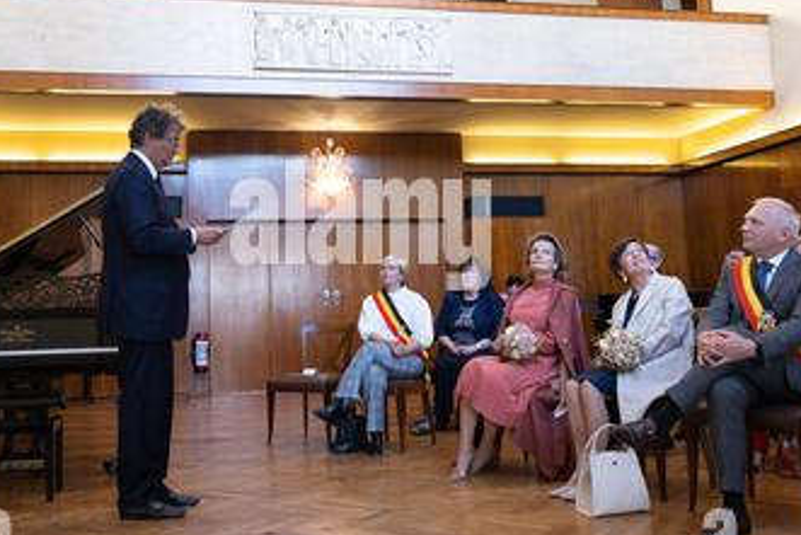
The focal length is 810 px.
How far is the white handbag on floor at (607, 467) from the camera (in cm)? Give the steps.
Edge pixels: (612, 424), (612, 516)
Real size: about 33.1 cm
Size in the image = 516 - 424 = 92 px
Depth = focal length * real size / size in the image = 810 * 33.1 / 92 = 291.4 cm
